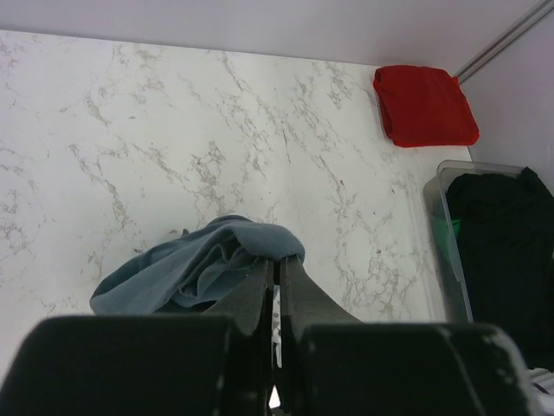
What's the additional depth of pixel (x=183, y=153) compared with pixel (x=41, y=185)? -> Around 0.094 m.
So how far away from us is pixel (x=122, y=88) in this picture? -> Around 0.632 m.
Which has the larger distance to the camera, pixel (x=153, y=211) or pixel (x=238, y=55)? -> Pixel (x=238, y=55).
